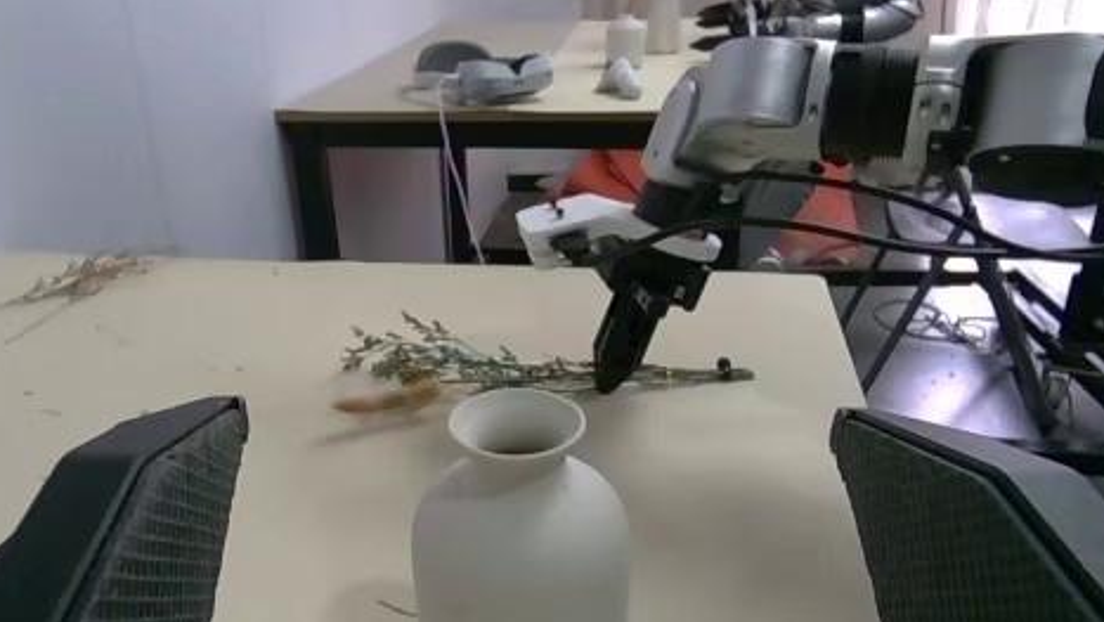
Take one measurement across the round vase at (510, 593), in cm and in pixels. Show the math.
Actual size ~ 6.9 cm
Opposite edges: (417, 593), (627, 593)
Size in the image = 627 - 417 = 210 px
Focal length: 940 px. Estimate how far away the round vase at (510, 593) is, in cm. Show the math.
Depth = focal length * actual size / size in the image = 940 * 6.9 / 210 = 30.9 cm
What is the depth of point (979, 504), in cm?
7.6
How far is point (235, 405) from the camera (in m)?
0.10
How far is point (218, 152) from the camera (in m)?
1.19
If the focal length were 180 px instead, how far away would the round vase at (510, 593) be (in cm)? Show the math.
Depth = focal length * actual size / size in the image = 180 * 6.9 / 210 = 5.9 cm
